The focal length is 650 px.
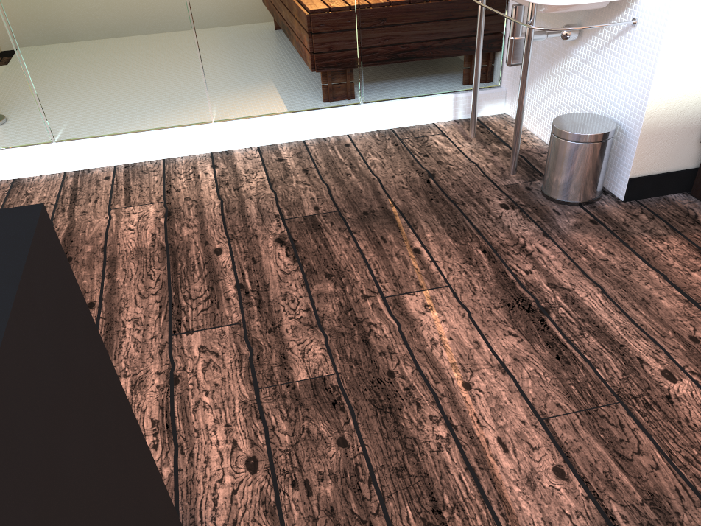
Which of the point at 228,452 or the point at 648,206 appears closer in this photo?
the point at 228,452

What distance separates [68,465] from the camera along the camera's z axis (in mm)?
711

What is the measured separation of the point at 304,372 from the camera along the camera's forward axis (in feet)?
5.63

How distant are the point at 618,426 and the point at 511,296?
54 cm

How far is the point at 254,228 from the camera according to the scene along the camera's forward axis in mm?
2381

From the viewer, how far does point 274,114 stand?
302cm

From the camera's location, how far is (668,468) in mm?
1404

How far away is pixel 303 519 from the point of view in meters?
1.35

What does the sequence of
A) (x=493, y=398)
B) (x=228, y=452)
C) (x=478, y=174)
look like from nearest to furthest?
1. (x=228, y=452)
2. (x=493, y=398)
3. (x=478, y=174)

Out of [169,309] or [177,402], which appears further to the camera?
[169,309]

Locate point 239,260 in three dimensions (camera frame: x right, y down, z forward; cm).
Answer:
(-37, -1, 220)

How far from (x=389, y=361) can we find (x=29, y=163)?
6.48 ft

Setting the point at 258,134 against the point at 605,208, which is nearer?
the point at 605,208

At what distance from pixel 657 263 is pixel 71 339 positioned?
1.81m

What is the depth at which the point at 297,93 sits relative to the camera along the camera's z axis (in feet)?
9.75

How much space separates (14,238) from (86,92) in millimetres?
2221

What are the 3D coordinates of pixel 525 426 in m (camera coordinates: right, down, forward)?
(0.41, 0.39, 1.53)

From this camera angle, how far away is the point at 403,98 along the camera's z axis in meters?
3.13

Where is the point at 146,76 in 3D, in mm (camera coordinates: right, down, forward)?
(-858, -782, 2779)

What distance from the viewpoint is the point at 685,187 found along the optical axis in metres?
2.44

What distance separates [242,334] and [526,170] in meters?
1.44

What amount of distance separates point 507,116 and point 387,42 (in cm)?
71

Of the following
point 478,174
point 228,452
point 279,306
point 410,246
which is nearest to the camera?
point 228,452
